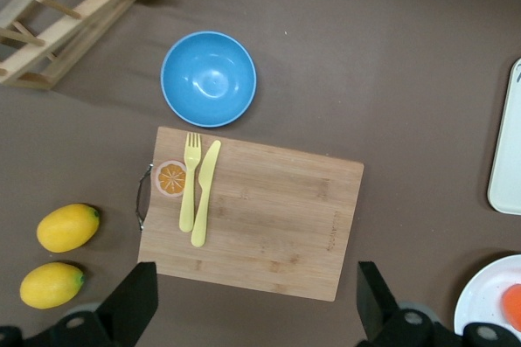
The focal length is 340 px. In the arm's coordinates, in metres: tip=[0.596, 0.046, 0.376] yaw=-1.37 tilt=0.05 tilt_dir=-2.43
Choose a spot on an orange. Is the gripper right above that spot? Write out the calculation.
Orange: at (170, 172)
Going straight down, the gripper lands at: (266, 149)
Error right in the picture ≈ -0.152 m
Error up in the picture ≈ -0.032 m
Picture right, in the arm's axes = (cos(yaw), sin(yaw)) = (cos(-1.37), sin(-1.37)) = (0.199, -0.980)
Picture up, in the arm's axes = (-sin(yaw), cos(yaw)) = (0.980, 0.199)
Move = error right · picture right + error up · picture up = -0.152 · (0.199, -0.980) + (-0.032) · (0.980, 0.199) = (-0.062, 0.143) m
New position = tip + move = (0.596, 0.046) + (-0.062, 0.143) = (0.534, 0.189) m
Distance to move = √((-0.062)² + 0.143²) = 0.156 m
Lined up (within 0.02 m)? 0.156 ≥ 0.02, so no
